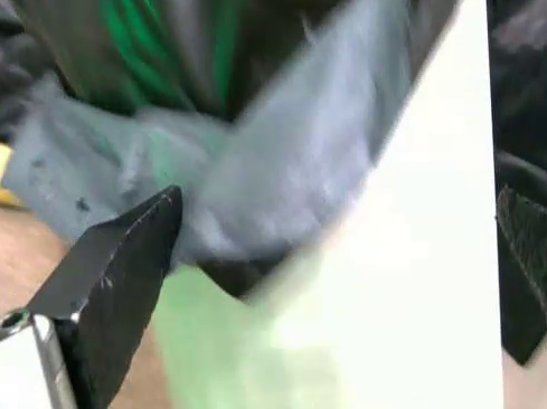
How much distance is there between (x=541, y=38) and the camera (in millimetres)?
306

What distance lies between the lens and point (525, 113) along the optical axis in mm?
309

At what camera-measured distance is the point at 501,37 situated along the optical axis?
0.337 m

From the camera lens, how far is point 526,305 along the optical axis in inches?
11.21

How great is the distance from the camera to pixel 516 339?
11.29 inches
